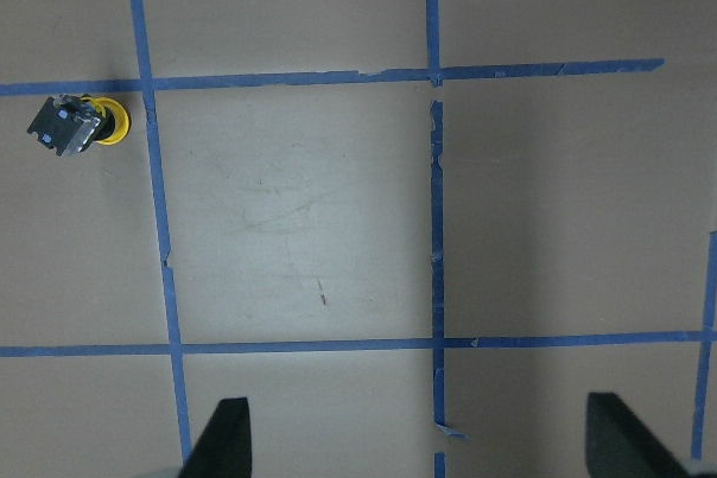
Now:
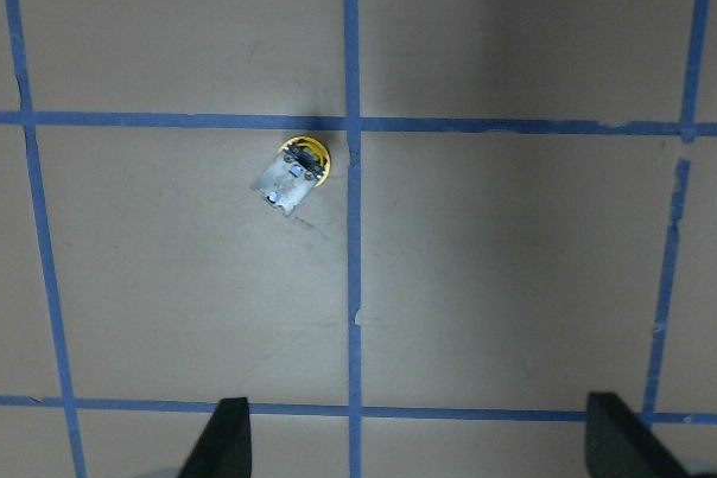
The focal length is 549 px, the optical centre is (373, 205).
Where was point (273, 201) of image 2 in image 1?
[48, 143]
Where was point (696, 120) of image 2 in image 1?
[441, 65]
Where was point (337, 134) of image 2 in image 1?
[134, 95]
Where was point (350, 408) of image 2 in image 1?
[171, 346]
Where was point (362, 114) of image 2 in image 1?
[154, 75]
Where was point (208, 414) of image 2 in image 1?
[47, 360]
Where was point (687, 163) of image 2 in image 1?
[439, 104]
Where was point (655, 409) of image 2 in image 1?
[449, 334]
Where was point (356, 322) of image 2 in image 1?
[168, 264]
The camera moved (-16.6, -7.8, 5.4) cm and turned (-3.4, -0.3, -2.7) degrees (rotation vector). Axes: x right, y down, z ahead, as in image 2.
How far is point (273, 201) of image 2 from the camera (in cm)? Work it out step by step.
In image 1: (48, 143)
Lens distortion: small
Without the rotation = (48, 143) rotated by (3.4, 0.3, 2.7) degrees = (53, 95)
Disparity in x = 53 - 273 = -220 px
Pixels from centre = 53 - 373 = -320 px
Depth = (focal length × move right - pixels from centre × move ahead) / disparity = (549 × (-16.6) - (-320) × 5.4) / (-220) = (-9113.4 - (-1728)) / (-220) = -7385.4 / (-220) = 33.6 cm
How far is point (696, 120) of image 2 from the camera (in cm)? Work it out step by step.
In image 1: (441, 65)
Lens distortion: small
Without the rotation = (441, 65) rotated by (3.4, 0.3, 2.7) degrees = (453, 33)
Disparity in x = 453 - 696 = -243 px
Pixels from centre = 453 - 373 = 80 px
Depth = (focal length × move right - pixels from centre × move ahead) / disparity = (549 × (-16.6) - 80 × 5.4) / (-243) = (-9113.4 - 432) / (-243) = -9545.4 / (-243) = 39.3 cm
